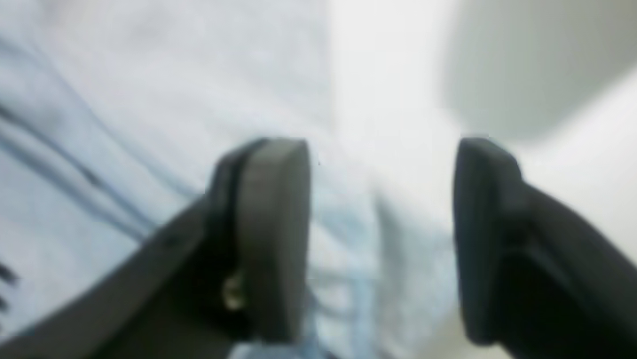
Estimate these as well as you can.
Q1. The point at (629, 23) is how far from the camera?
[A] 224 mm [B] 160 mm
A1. A

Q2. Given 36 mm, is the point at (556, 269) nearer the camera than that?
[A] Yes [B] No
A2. B

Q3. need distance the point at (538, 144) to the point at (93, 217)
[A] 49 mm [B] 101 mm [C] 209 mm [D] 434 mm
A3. C

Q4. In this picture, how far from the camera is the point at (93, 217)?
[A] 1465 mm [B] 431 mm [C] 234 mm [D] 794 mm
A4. C

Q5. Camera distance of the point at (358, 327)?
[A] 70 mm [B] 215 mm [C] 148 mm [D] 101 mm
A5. B

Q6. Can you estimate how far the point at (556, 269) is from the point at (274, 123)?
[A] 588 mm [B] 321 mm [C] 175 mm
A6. C

